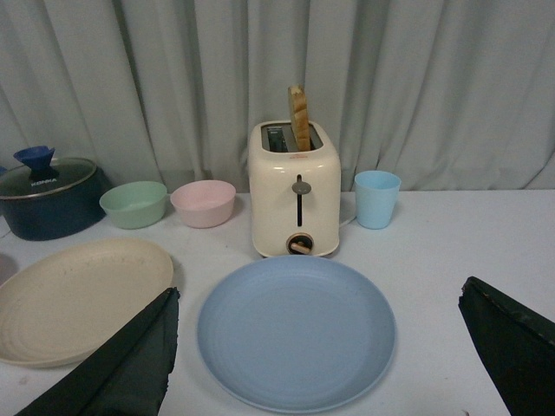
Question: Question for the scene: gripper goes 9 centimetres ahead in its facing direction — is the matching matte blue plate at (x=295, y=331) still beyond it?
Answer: yes

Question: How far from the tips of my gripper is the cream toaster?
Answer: 36.8 centimetres

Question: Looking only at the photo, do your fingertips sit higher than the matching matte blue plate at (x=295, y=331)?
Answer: yes

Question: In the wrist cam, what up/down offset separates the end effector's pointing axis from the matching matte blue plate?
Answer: 25.7 centimetres down

